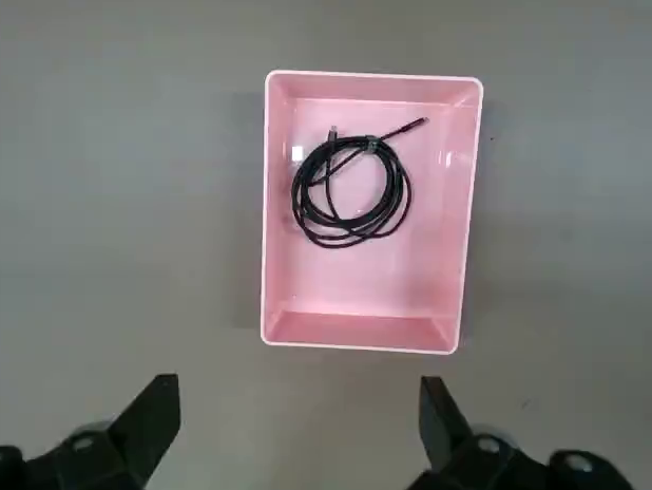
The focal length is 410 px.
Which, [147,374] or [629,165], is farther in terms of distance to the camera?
[147,374]

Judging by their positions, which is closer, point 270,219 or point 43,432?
point 270,219

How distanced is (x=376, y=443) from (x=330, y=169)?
0.42 meters

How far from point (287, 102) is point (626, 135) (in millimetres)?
455

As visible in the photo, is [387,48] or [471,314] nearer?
[387,48]

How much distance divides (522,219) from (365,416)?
14.60 inches

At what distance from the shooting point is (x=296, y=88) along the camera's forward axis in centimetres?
50.9

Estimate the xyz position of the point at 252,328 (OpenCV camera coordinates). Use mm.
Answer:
(-109, 125, 607)

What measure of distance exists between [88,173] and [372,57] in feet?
1.40

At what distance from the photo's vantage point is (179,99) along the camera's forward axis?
1.830 feet

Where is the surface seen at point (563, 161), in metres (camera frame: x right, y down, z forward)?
(0.323, -0.114, 0.555)

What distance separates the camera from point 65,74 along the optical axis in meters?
0.56

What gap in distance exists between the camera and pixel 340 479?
64.0cm

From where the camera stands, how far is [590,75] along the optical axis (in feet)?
1.76

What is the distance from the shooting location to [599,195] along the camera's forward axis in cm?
56.1

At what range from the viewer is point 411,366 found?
0.61 meters

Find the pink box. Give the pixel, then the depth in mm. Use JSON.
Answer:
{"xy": [359, 332], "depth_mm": 546}

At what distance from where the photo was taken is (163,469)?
647 mm
